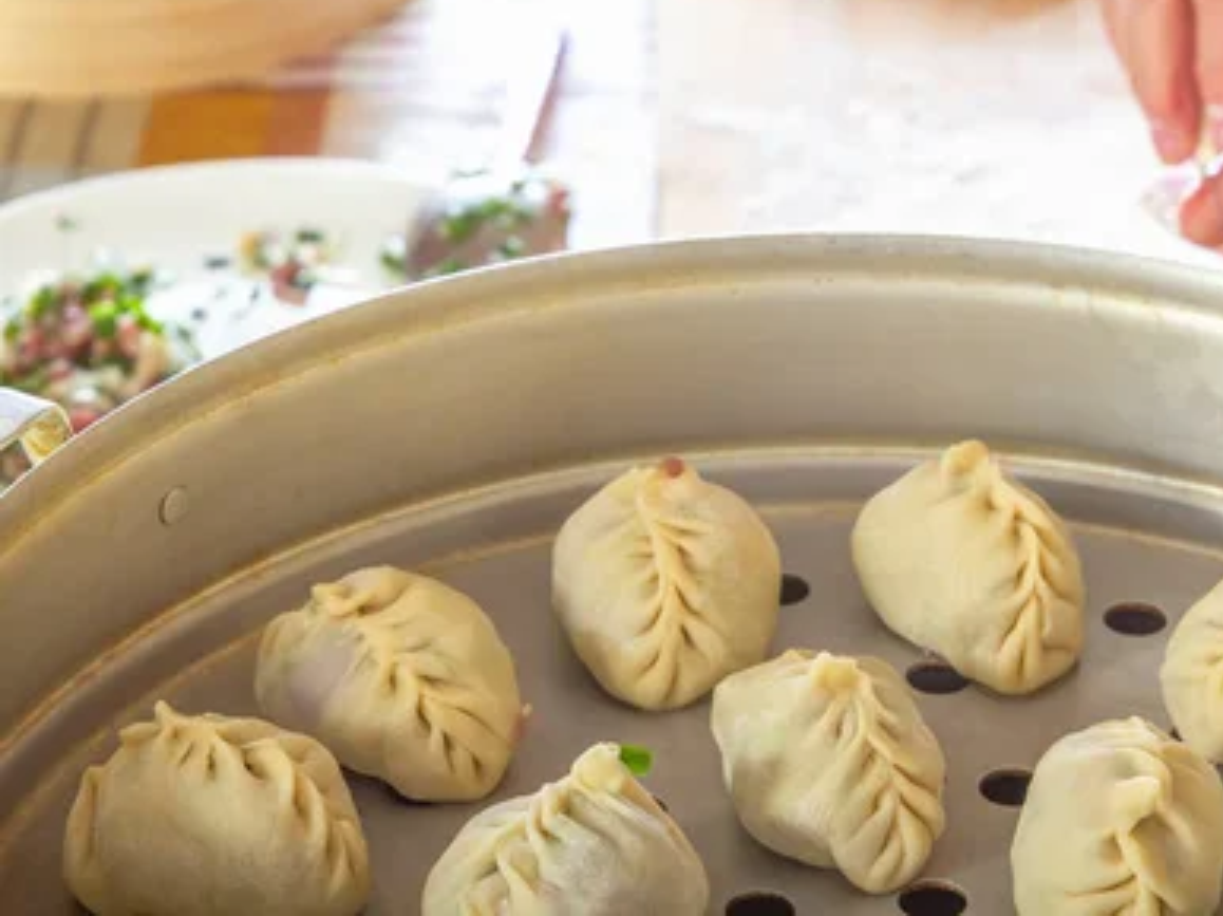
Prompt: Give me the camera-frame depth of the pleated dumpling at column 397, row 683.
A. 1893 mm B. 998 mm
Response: B

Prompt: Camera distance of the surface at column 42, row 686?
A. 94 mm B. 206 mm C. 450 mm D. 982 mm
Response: D

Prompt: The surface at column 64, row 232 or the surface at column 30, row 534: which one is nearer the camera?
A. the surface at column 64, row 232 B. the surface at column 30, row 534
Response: B

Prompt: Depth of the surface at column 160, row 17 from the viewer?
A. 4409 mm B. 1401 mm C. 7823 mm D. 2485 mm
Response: B

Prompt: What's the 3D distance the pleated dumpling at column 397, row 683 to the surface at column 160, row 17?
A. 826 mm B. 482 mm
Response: B

